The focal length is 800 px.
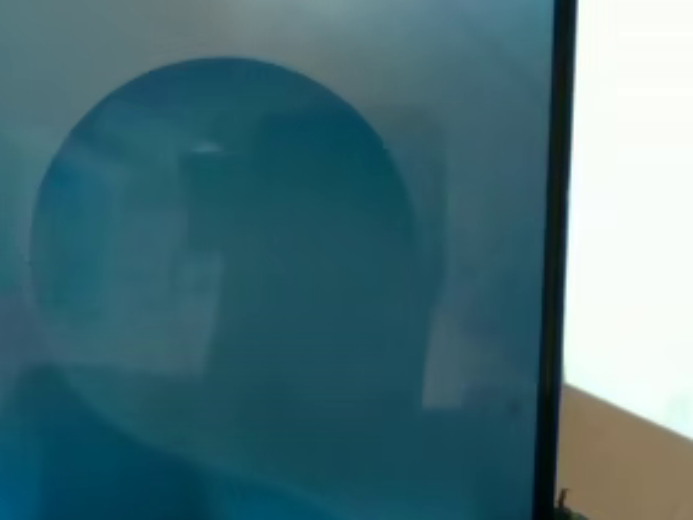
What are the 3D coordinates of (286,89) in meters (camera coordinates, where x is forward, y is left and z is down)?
(0.083, 0.006, -0.018)

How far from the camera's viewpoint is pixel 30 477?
0.085 meters

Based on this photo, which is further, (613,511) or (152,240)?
(613,511)

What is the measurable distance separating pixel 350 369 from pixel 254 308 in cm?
1.2

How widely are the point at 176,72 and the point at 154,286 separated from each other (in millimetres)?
23

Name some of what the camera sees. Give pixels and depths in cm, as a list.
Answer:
- phone (228, 277): 8.5 cm

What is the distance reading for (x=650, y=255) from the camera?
2.306 ft

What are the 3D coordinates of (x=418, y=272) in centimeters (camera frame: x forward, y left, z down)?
(8.7, -0.7, 0.1)

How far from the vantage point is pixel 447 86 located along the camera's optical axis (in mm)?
85

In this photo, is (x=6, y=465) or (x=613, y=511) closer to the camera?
(x=6, y=465)

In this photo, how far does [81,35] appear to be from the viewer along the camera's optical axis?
0.079 meters

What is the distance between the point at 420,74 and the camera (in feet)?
0.278

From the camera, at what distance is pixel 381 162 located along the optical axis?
0.279 ft

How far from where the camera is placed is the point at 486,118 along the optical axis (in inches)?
3.38

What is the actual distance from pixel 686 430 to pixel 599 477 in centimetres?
10.5

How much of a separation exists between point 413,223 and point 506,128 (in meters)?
0.014

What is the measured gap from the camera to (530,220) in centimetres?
8.8
